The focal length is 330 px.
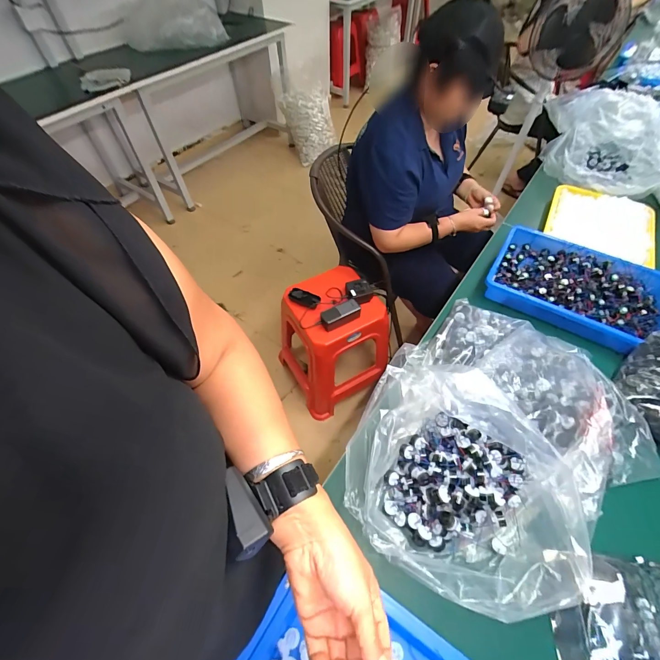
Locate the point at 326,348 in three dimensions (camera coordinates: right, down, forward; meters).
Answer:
(-0.013, 0.061, 1.080)

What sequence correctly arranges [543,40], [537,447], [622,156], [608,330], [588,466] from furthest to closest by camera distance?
[543,40] → [622,156] → [608,330] → [588,466] → [537,447]

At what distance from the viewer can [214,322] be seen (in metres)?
0.329

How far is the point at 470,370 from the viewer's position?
0.499m

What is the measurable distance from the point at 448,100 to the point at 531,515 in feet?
3.213

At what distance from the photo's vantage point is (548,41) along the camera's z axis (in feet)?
5.626

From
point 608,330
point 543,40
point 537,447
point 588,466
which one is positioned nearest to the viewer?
point 537,447

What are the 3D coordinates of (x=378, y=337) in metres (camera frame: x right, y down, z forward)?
(0.173, 0.027, 1.180)

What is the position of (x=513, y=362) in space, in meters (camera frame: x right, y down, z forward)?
(0.350, 0.062, 0.631)

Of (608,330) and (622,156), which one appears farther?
(622,156)

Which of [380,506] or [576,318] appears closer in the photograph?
[380,506]

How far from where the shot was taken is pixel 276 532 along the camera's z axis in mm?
296

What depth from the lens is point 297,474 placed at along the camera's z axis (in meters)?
0.304

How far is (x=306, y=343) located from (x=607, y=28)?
1.872m

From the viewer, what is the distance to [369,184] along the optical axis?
1086 millimetres

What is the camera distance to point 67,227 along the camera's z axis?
0.595ft

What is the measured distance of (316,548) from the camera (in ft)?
0.932

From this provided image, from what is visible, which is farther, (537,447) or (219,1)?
(219,1)

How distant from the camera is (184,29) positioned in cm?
180.6

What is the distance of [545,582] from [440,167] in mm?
1056

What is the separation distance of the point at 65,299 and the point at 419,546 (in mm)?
561

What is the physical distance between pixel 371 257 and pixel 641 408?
0.842 m

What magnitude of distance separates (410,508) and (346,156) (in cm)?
130.6
